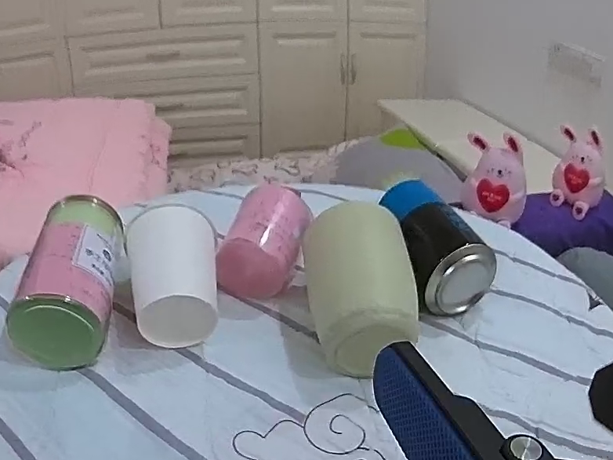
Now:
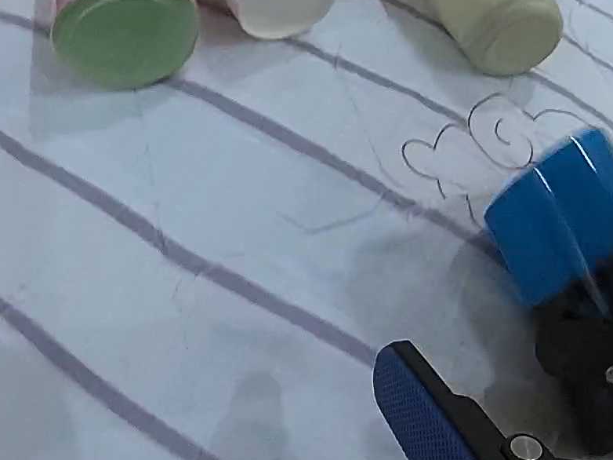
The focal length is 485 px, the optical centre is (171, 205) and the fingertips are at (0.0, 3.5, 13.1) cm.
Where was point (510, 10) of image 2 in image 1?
[357, 321]
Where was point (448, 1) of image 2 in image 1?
[312, 319]
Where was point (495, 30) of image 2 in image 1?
[339, 339]
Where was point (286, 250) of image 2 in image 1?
out of view
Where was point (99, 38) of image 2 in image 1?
[37, 330]
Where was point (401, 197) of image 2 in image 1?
out of view
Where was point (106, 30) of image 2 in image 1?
[42, 326]
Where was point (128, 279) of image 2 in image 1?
out of view
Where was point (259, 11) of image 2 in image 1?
[154, 327]
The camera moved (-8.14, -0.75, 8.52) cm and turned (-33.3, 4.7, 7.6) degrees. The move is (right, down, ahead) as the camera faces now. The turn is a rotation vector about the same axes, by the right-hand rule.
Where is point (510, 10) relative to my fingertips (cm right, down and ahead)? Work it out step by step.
Same point in image 1: (357, 321)
Lens distortion: too large to triangulate
Estimated depth ≈ 17.1 cm
Right of the camera ≈ 15.8 cm
Down from the camera ≈ -9.1 cm
From the fingertips = (right, down, depth) − fingertips = (15.8, -9.1, 17.1) − (0.0, 3.5, 13.1) = (15.8, -12.6, 4.0) cm
Between the fingers? no
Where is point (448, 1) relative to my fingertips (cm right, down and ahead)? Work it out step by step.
Same point in image 1: (312, 319)
Lens distortion: too large to triangulate
Estimated depth ≈ 20.1 cm
Right of the camera ≈ 14.1 cm
Down from the camera ≈ -10.4 cm
From the fingertips = (right, down, depth) − fingertips = (14.1, -10.4, 20.1) − (0.0, 3.5, 13.1) = (14.1, -13.9, 7.0) cm
Between the fingers? no
